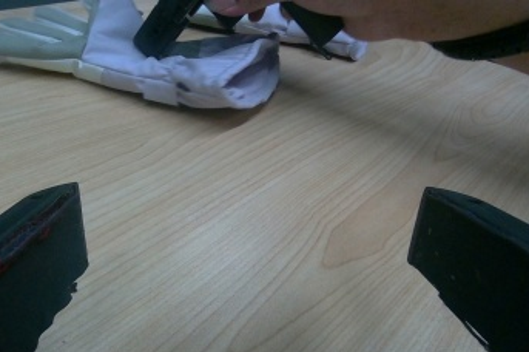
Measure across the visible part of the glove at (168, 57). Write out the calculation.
Actual size: about 24.0 cm
Edges: (10, 18), (277, 84)
Size in pixels = sqrt((277 - 10)^2 + (84 - 18)^2) = 275 px
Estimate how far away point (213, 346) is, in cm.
12.2
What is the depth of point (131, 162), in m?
0.200
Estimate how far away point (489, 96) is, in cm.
29.6
